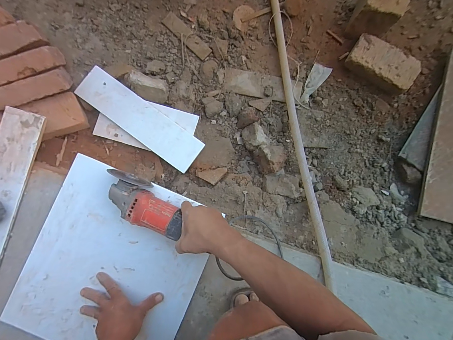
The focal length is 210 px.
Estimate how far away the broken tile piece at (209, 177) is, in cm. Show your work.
Edges: (196, 175), (227, 171)
True size ≈ 8.4 cm
Size in pixels = sqrt((227 - 196)^2 + (175 - 171)^2) = 31 px
Depth = focal length * true size / size in pixels = 210 * 8.4 / 31 = 56.9 cm
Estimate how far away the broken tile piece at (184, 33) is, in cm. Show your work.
Edges: (166, 16), (208, 56)
True size ≈ 16.9 cm
Size in pixels = sqrt((208 - 166)^2 + (56 - 16)^2) = 58 px
Depth = focal length * true size / size in pixels = 210 * 16.9 / 58 = 61.2 cm
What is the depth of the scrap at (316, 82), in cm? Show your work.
Edges: (322, 65), (303, 104)
True size ≈ 12.8 cm
Size in pixels = sqrt((322 - 303)^2 + (104 - 65)^2) = 43 px
Depth = focal length * true size / size in pixels = 210 * 12.8 / 43 = 62.5 cm
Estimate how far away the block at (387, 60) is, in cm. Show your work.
Edges: (352, 47), (413, 82)
True size ≈ 19.9 cm
Size in pixels = sqrt((413 - 352)^2 + (82 - 47)^2) = 70 px
Depth = focal length * true size / size in pixels = 210 * 19.9 / 70 = 59.7 cm
